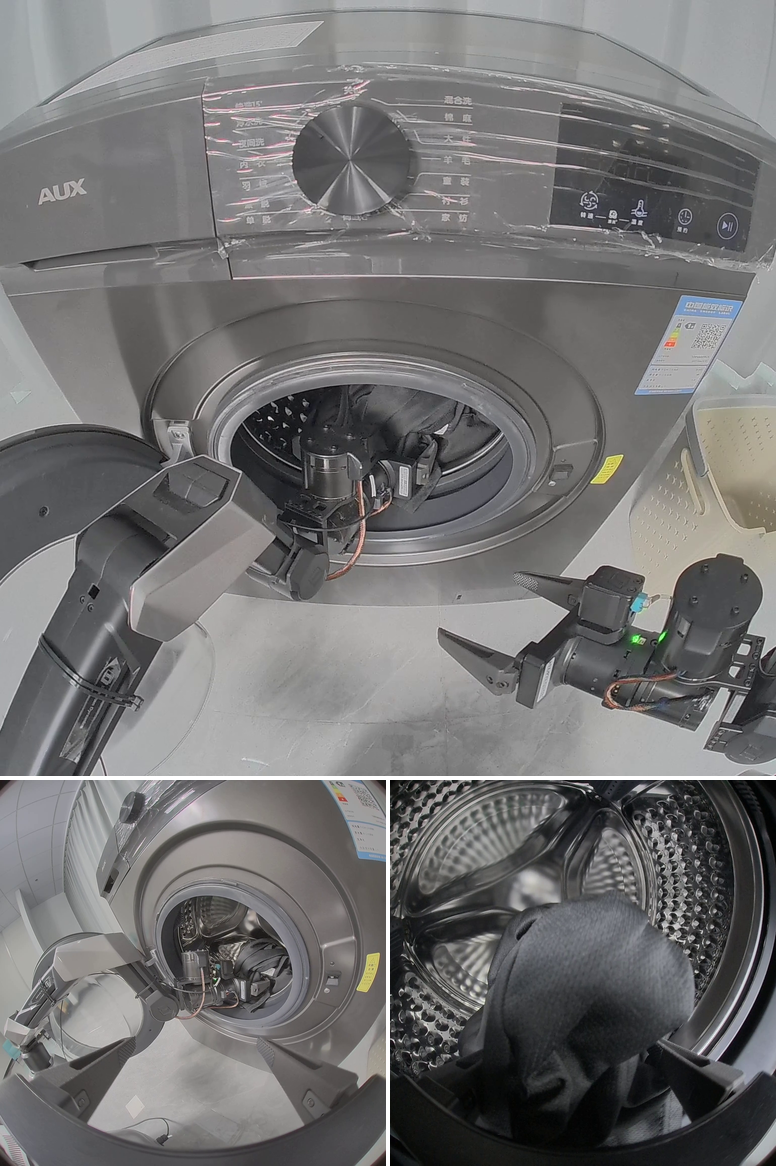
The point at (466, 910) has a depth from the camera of 13.3 centimetres.
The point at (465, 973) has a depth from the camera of 18.6 centimetres.
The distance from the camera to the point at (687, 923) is 19.7 centimetres.
